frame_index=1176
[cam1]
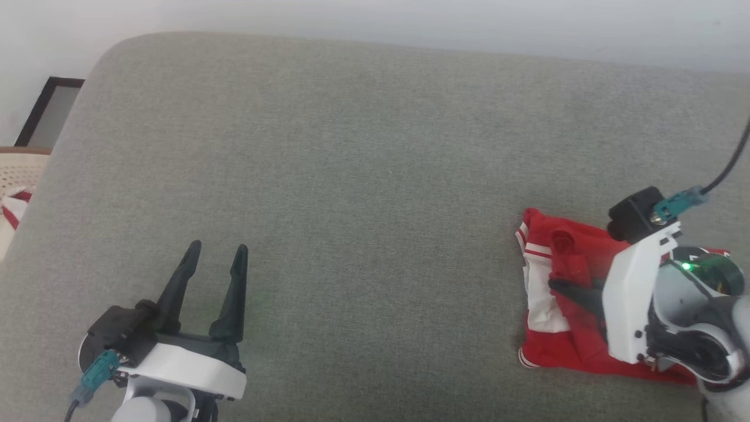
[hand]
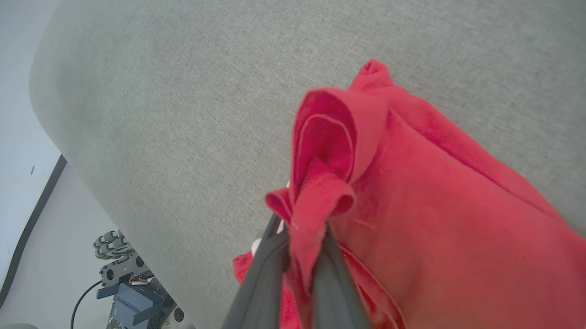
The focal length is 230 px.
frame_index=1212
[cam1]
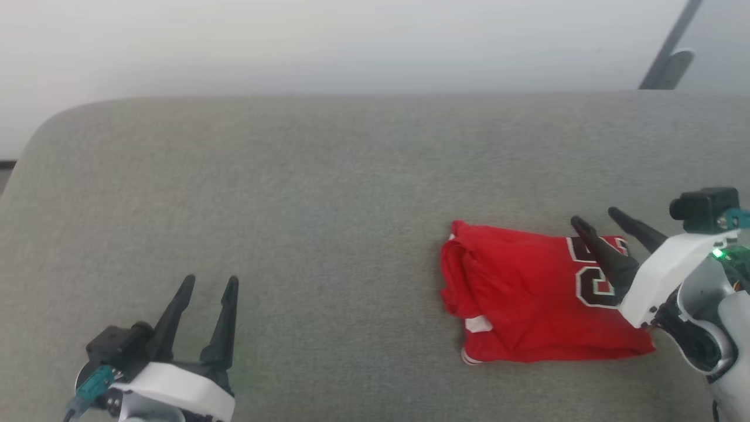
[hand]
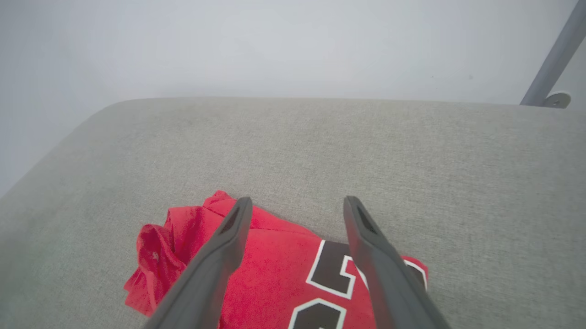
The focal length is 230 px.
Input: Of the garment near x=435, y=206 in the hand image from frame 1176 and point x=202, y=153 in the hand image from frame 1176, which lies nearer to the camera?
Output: the garment near x=435, y=206 in the hand image from frame 1176
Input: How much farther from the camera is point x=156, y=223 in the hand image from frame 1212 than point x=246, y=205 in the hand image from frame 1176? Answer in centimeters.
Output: 9 centimetres
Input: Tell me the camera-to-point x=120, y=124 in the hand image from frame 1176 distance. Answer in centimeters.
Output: around 24 centimetres
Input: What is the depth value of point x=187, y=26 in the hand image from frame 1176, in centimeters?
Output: around 22 centimetres
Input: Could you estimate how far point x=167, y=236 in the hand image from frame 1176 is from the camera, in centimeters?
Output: around 21 centimetres
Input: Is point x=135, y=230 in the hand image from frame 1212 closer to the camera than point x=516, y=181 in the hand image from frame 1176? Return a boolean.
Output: false
